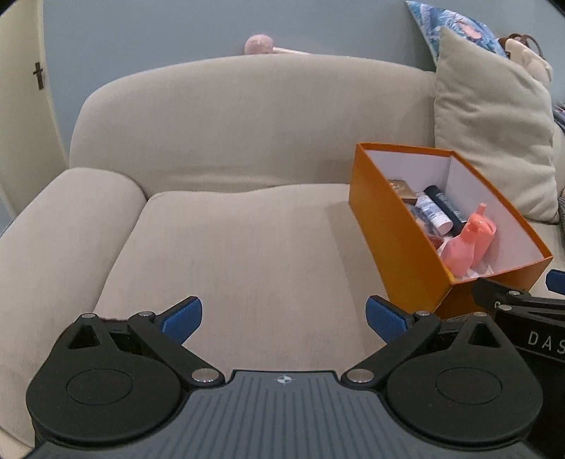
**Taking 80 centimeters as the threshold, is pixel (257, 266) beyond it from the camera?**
No.

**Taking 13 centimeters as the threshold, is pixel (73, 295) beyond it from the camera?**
Yes.

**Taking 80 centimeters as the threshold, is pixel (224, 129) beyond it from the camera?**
No.

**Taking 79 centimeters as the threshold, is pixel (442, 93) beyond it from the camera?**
No.

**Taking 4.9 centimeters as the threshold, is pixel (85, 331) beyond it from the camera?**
Yes.

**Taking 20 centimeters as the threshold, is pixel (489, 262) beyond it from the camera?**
Yes.

